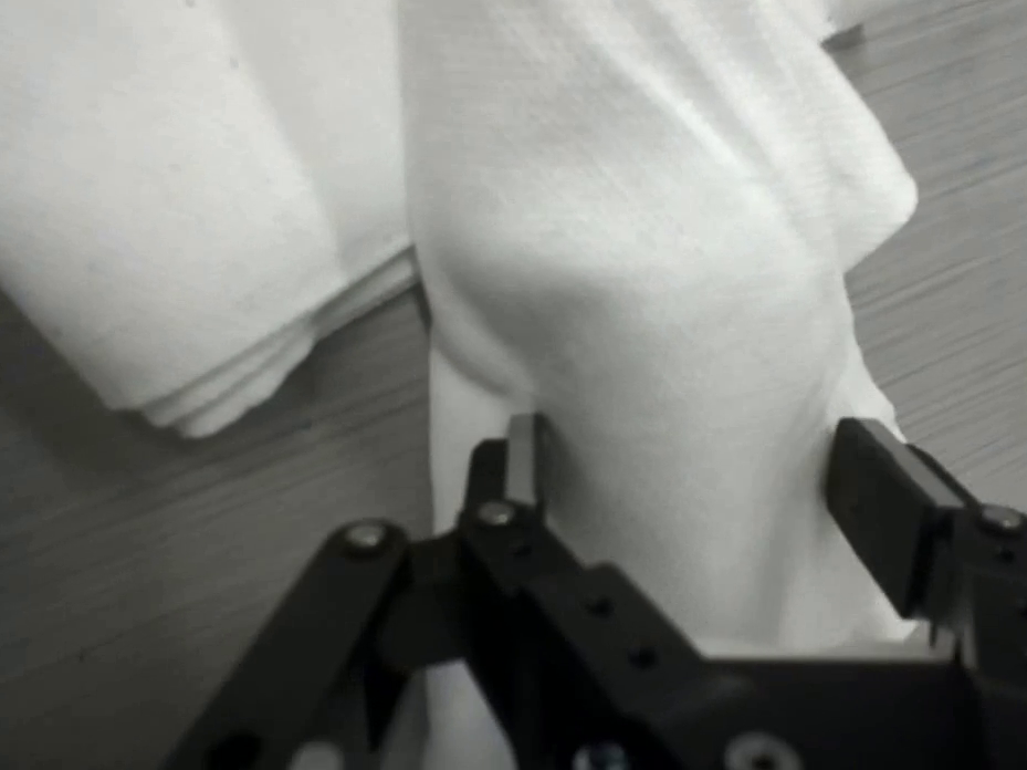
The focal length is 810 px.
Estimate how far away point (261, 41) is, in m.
0.13
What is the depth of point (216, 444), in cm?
16.1
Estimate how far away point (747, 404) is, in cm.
14.8
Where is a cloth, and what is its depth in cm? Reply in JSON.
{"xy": [659, 185], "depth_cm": 13.6}
